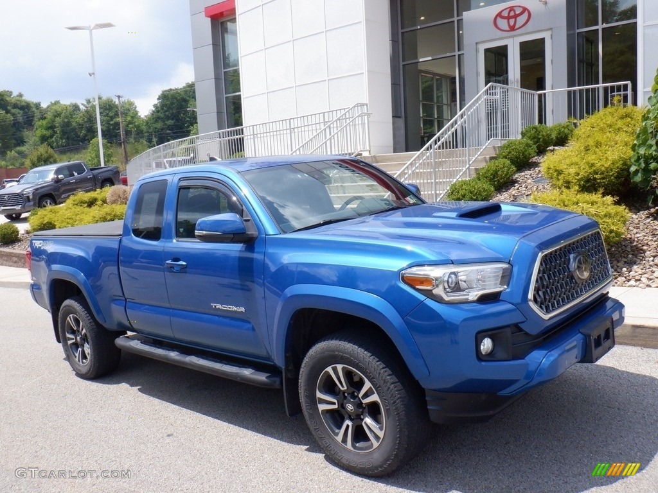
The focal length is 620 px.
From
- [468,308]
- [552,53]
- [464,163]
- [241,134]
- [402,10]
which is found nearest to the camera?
[468,308]

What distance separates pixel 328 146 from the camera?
16984mm

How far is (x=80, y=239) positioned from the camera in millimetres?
5785

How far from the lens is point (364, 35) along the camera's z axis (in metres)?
18.4

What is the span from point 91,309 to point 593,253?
4.31m

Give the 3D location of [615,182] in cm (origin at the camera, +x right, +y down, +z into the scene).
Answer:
(399, -89, 866)

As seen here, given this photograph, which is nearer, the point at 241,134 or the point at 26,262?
the point at 26,262

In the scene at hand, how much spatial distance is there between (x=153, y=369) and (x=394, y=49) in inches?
622

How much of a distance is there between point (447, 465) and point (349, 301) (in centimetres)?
120

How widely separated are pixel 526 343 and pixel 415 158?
29.0ft

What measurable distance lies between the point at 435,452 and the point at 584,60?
51.0 ft

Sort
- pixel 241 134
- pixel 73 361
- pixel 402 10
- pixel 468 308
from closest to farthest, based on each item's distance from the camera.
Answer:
pixel 468 308 < pixel 73 361 < pixel 402 10 < pixel 241 134

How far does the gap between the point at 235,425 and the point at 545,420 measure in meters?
2.22

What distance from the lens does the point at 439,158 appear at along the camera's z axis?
40.6ft

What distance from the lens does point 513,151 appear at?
455 inches

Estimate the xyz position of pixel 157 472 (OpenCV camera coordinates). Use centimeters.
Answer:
(-110, 145, 398)

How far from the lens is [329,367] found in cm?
371

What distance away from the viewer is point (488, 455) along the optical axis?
383 cm

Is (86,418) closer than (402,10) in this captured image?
Yes

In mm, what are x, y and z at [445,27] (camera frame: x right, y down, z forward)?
(3699, -6940, 19703)

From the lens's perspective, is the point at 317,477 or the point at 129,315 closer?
the point at 317,477

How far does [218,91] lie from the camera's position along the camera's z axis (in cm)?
2673

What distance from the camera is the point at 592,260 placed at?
13.2 ft
